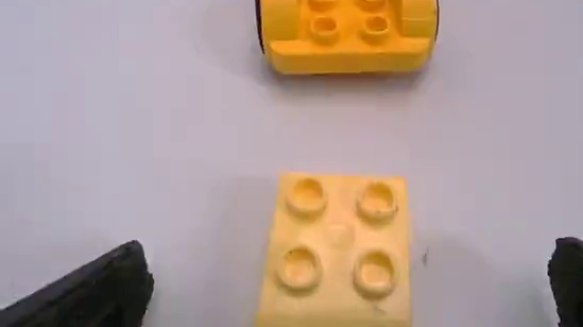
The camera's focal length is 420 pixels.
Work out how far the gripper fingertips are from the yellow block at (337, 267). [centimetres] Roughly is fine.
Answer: Estimated at 1 cm.
